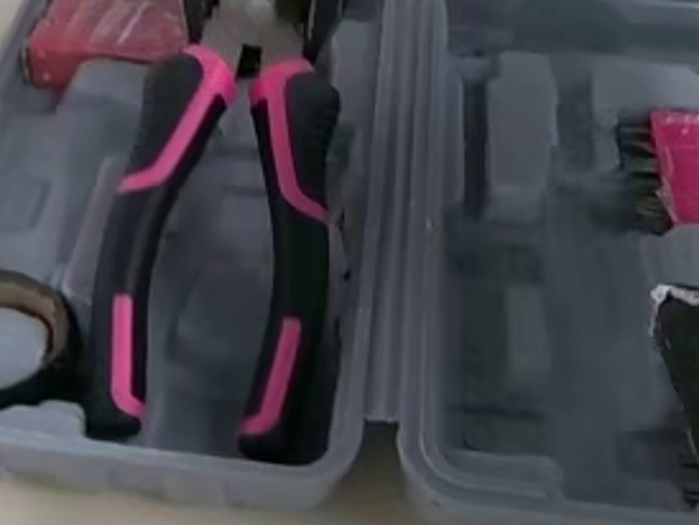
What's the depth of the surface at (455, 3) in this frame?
12.9 in

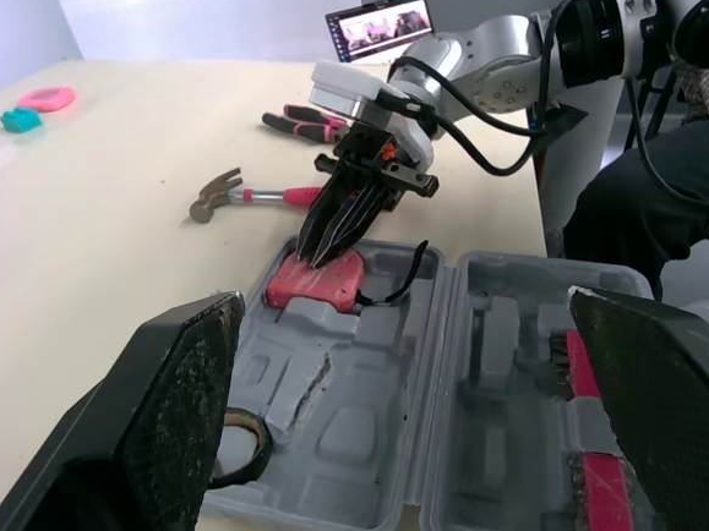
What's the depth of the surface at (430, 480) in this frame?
8.2 in

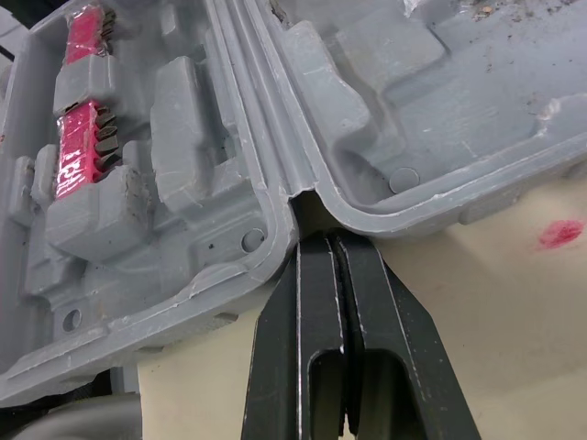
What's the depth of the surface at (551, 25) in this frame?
3.8 in

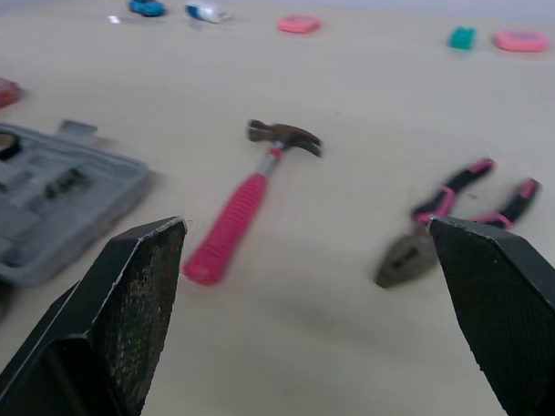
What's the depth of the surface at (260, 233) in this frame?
9.6 in

